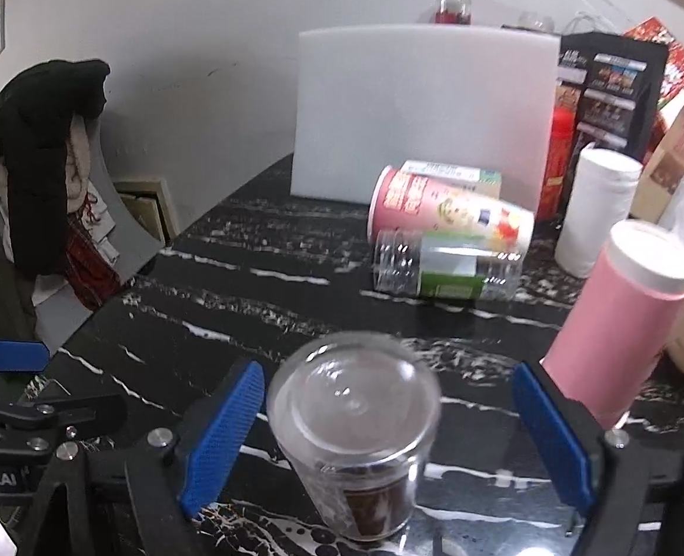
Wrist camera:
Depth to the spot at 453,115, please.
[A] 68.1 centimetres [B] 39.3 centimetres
B
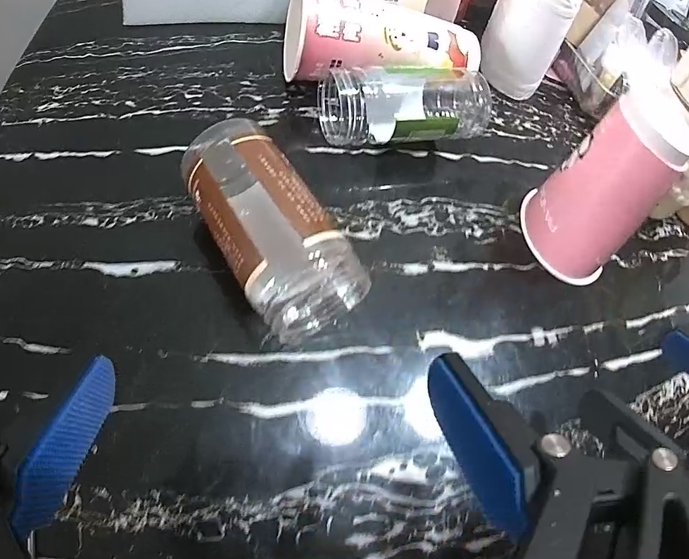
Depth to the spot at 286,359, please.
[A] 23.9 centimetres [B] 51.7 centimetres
A
